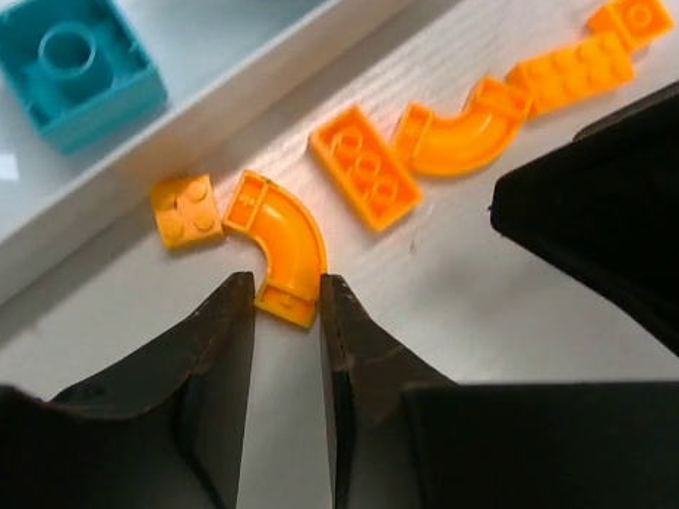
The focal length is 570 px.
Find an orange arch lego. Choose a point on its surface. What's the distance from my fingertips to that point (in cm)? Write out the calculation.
Where the fingertips would meet: at (295, 287), depth ≈ 14.9 cm
Orange arch lego: at (264, 212), depth ≈ 15.3 cm
Forward = object depth - fingertip depth = 15.3 - 14.9 = 0.4 cm
Right of the fingertips ≈ -0.9 cm
Down from the fingertips ≈ -1.9 cm
Distance = sqrt(forward^2 + right^2 + down^2) = sqrt(0.4^2 + (-0.9)^2 + (-1.9)^2) = 2.1 cm
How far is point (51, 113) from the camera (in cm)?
13.8
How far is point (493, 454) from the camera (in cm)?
3.2
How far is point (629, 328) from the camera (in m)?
0.162
